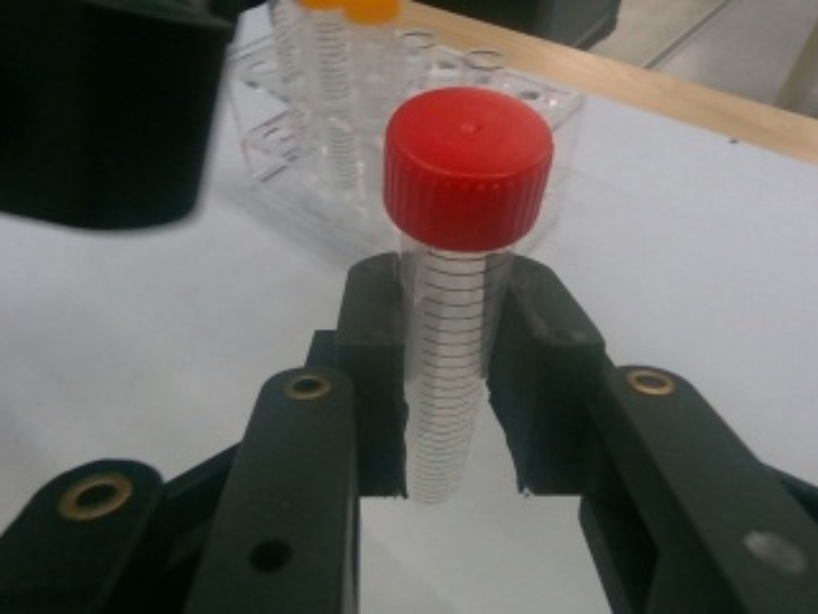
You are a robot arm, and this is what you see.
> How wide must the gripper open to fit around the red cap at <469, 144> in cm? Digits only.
1.8
